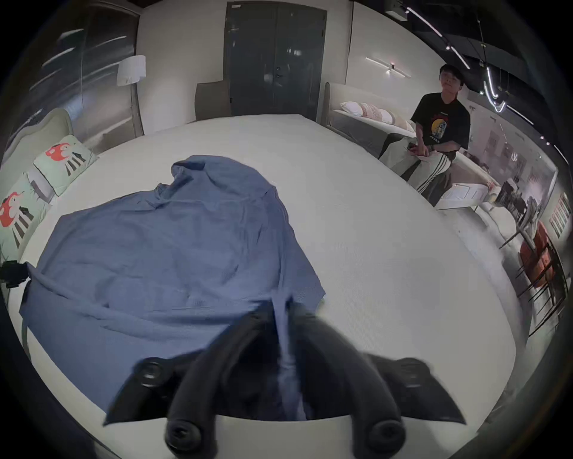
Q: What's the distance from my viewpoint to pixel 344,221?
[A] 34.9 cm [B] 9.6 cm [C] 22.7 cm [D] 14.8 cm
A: C
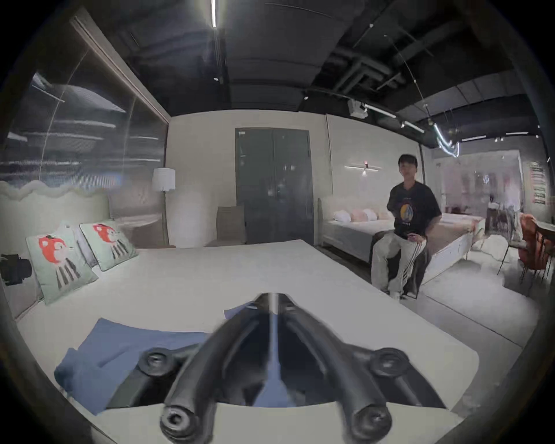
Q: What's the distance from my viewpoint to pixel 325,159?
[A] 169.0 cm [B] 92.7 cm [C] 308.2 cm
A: C
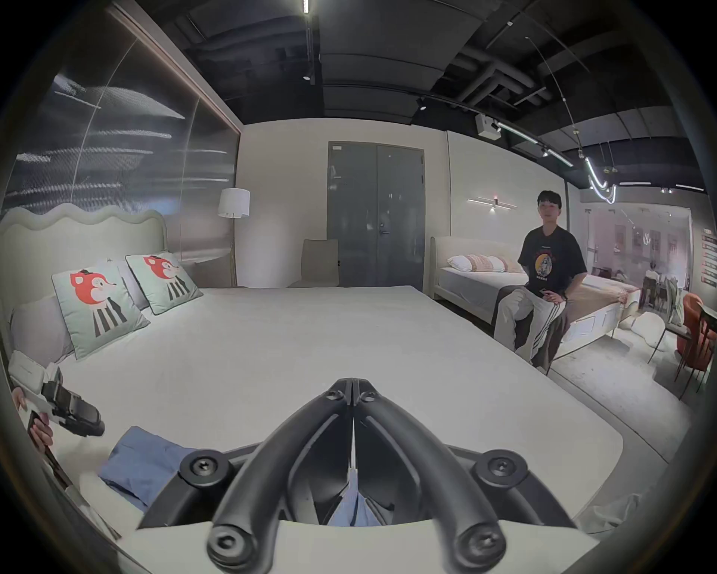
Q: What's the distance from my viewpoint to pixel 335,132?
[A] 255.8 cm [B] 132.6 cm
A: A
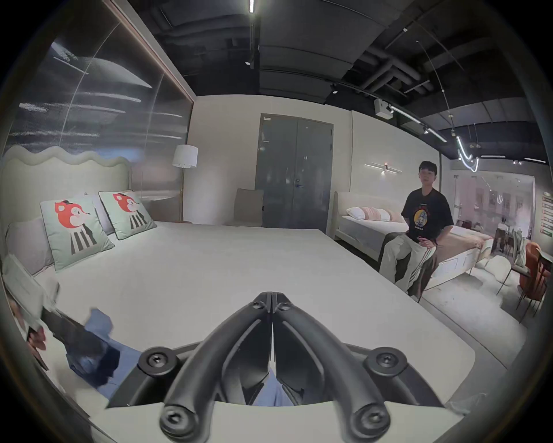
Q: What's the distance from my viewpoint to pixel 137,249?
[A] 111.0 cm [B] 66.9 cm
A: B
